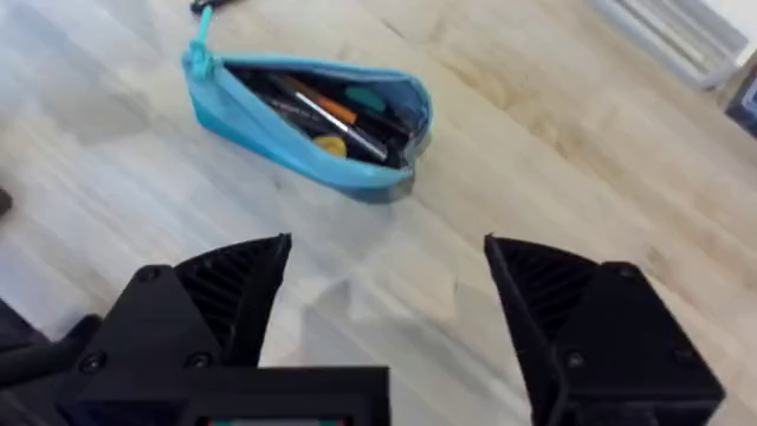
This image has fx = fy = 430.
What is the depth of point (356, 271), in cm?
42.2
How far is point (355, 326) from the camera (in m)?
0.412
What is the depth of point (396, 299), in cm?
41.9
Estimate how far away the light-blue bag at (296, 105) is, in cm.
39.0
